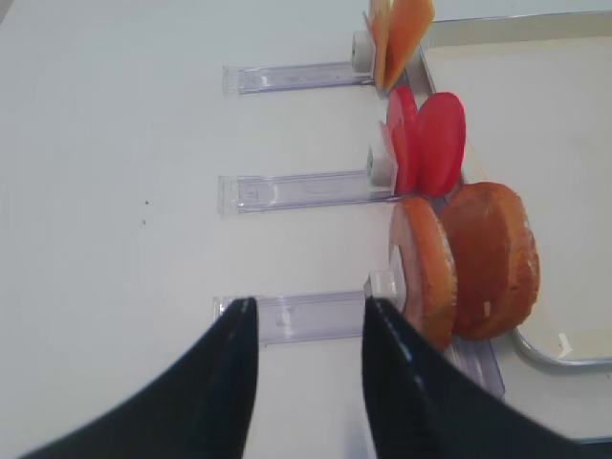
less depth (the tray located at (x=516, y=104) vs the tomato slices located at (x=428, y=142)) ... The tomato slices.
lens-to-white table located at (x=115, y=190) distance ... 40.2 centimetres.
depth at the cheese located at (x=401, y=33) ... 42.3 centimetres.
sensor-to-spot at (x=235, y=251) distance ... 36.3 centimetres.
Euclidean the white table located at (x=115, y=190)–the tomato slices located at (x=428, y=142) ... 26.2 centimetres.
the spot at (x=504, y=317) depth (from camera) ... 25.8 centimetres.
